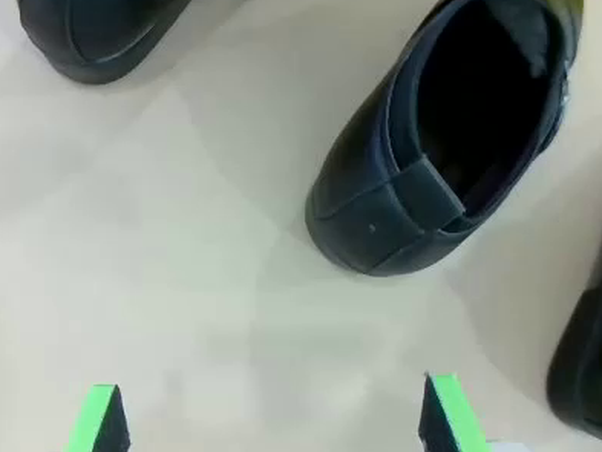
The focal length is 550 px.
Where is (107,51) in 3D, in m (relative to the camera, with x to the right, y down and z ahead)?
(-0.085, -0.078, 0.230)

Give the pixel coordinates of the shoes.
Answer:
(458,114)

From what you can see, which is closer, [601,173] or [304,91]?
[304,91]

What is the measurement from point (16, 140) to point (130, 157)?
0.060 metres

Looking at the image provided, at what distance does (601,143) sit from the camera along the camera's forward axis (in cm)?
32.3

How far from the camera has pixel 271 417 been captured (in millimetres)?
253

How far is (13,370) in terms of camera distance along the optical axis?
0.231m

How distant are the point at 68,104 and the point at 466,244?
21.8 cm

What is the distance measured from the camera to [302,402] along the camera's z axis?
25.8 centimetres

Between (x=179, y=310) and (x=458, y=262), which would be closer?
(x=179, y=310)

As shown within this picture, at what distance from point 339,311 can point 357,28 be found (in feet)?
0.509

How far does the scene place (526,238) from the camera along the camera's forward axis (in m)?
0.298

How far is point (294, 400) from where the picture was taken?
0.257m

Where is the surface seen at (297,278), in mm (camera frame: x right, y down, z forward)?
(-1, 25, 267)

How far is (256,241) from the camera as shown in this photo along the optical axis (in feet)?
0.872

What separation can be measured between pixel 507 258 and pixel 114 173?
0.694ft

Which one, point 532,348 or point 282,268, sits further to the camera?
point 532,348

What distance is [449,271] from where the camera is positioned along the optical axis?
0.284 meters
